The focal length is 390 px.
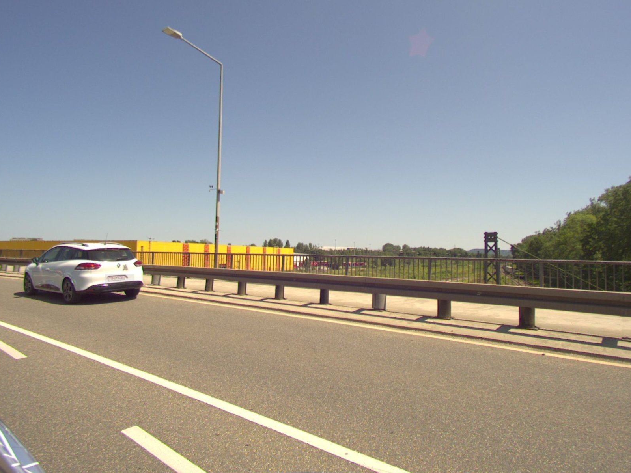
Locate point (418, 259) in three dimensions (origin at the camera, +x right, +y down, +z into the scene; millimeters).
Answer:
(2643, 577, 10115)

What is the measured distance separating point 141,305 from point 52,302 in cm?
243

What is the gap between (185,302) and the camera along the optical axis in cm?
954

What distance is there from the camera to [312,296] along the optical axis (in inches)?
400

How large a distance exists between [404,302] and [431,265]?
1561 mm

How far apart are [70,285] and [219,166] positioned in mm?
7545

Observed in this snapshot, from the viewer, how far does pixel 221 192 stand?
15.4 metres

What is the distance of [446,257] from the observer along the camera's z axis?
9708 mm

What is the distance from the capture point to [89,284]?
28.7 ft

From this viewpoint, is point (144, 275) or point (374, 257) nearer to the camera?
point (144, 275)

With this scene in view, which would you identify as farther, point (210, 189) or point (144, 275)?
point (210, 189)

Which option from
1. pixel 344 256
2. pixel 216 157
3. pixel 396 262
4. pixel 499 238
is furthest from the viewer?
pixel 216 157

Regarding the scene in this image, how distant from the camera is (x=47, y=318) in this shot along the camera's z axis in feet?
25.1

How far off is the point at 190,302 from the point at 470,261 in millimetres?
6827

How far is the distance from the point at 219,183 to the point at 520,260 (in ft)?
36.2

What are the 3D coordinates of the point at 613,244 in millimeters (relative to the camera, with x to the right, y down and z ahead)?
(55201, 1419, 73559)

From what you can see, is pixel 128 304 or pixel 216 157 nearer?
pixel 128 304

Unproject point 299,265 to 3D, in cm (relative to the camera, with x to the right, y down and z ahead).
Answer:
(-51, 88, 1244)

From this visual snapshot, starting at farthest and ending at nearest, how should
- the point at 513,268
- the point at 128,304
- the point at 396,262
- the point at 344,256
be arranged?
the point at 344,256 > the point at 396,262 > the point at 128,304 > the point at 513,268

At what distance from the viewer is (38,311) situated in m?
8.53

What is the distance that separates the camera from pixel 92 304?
9289 millimetres

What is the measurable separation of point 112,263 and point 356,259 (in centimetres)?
625

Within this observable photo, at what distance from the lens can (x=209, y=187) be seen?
623 inches
